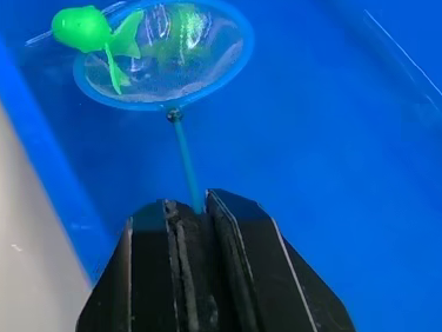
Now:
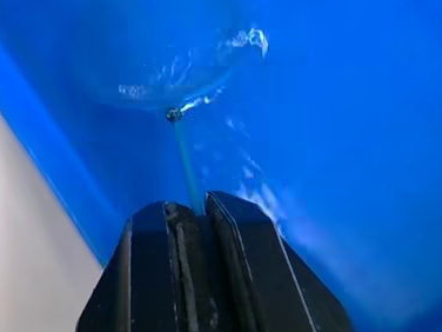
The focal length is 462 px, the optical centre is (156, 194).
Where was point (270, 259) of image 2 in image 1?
on the gripper
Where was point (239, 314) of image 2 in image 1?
on the gripper
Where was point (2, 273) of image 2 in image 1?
out of view
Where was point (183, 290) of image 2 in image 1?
on the gripper
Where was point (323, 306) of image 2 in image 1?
on the gripper
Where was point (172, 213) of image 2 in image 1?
on the gripper
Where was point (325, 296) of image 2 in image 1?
on the gripper
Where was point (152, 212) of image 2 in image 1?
on the gripper
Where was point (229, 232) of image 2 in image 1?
on the gripper
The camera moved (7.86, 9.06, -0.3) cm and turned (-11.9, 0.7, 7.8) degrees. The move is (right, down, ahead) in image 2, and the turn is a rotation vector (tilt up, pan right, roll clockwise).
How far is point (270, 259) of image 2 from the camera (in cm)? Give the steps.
In image 1: it moves with the camera, so can't triangulate
Depth ≈ 6.5 cm
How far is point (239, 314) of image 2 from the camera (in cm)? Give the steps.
In image 1: it moves with the camera, so can't triangulate
Depth ≈ 6.2 cm
